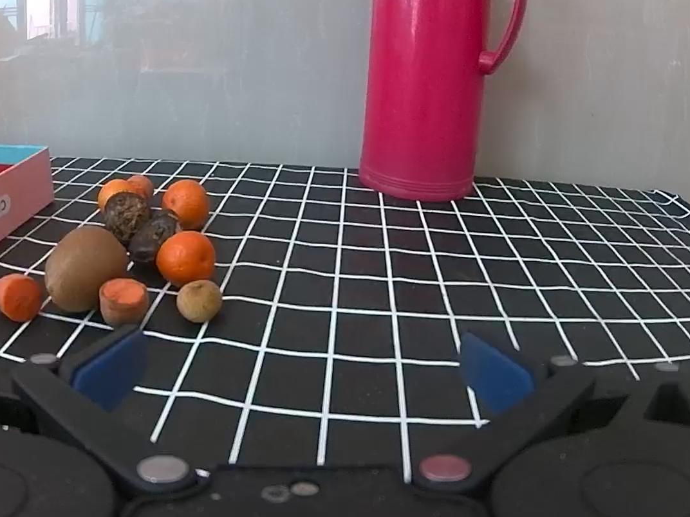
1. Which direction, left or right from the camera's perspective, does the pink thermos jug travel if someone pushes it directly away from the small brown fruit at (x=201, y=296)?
right
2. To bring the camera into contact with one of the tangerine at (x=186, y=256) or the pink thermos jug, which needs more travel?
the pink thermos jug
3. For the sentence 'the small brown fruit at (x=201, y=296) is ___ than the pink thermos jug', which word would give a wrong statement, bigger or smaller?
bigger
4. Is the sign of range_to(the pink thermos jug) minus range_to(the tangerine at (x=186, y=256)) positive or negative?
positive
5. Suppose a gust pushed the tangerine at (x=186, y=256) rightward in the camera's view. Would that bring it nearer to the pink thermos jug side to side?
yes
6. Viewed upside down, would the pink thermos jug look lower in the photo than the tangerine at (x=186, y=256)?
yes
